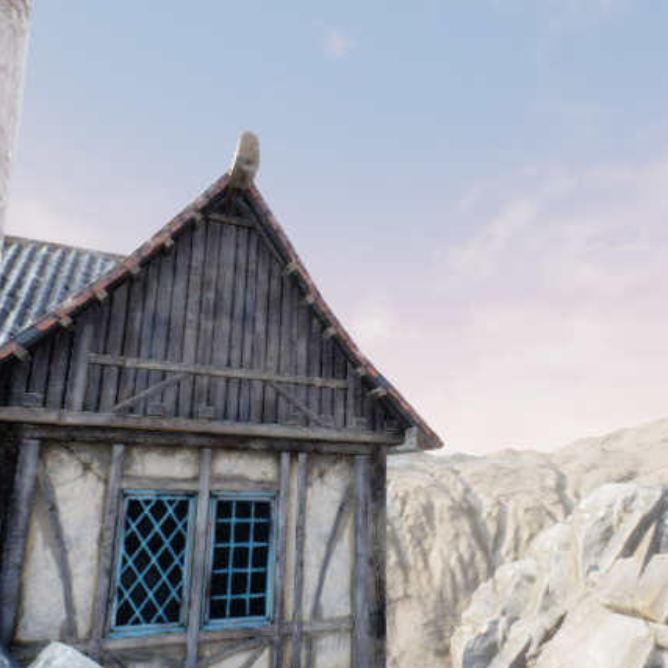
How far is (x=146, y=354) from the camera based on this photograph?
5140 mm

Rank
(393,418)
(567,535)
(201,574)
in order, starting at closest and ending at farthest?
(201,574) → (393,418) → (567,535)

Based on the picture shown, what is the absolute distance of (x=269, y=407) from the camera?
5.46 metres

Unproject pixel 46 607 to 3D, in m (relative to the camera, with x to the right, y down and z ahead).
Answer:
(-2.60, 2.48, 4.33)

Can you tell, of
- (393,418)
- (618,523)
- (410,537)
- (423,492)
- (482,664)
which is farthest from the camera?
(423,492)

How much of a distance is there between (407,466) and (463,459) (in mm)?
13461

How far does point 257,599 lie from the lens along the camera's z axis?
4982 mm

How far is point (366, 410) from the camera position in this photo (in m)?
5.88

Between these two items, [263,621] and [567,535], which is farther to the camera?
[567,535]

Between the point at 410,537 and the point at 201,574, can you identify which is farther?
the point at 410,537

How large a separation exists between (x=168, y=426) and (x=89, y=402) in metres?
0.76

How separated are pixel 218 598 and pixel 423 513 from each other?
39.0 metres

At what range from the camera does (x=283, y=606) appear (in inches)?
198

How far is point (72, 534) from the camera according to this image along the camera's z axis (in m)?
4.57

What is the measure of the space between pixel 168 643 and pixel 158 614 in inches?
11.3

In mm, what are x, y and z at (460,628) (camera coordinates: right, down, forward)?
(7439, 17380, 27988)

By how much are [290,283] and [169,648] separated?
4007mm

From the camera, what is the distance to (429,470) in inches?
2255

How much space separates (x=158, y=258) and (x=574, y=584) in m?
30.5

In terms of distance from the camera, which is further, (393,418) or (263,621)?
(393,418)

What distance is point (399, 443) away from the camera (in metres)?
5.86

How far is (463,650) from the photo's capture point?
84.4ft

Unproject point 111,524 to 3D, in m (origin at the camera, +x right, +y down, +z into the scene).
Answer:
(-2.14, 1.85, 4.68)
